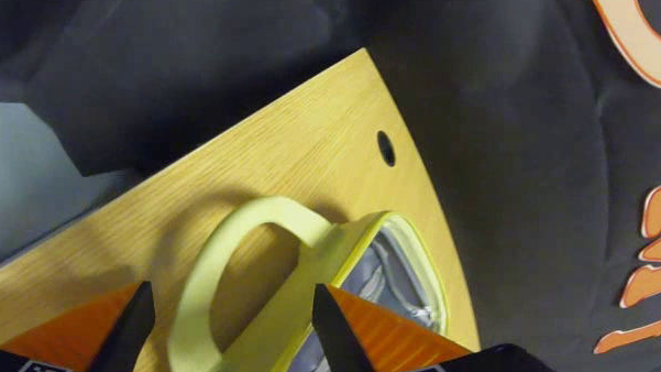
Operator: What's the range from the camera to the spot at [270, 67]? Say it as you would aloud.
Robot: seventy centimetres
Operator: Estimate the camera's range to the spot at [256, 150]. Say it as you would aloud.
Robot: twenty-six centimetres
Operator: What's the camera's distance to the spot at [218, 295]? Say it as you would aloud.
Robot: nineteen centimetres
